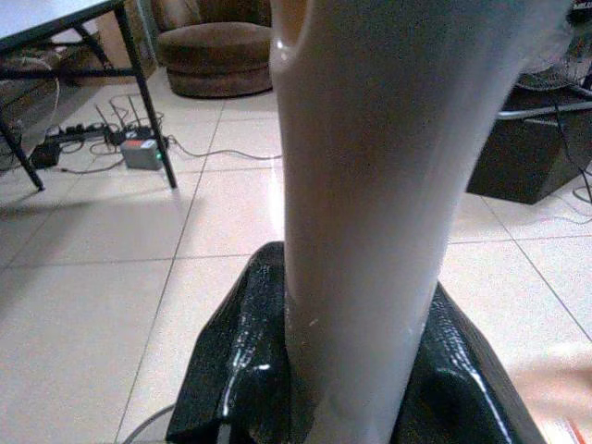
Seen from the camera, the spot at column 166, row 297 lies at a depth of 100.2 cm.
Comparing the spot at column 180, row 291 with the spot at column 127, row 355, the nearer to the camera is the spot at column 127, row 355.
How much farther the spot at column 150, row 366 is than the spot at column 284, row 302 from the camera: 79.3 cm.
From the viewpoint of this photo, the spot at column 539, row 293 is 96.0 cm away.
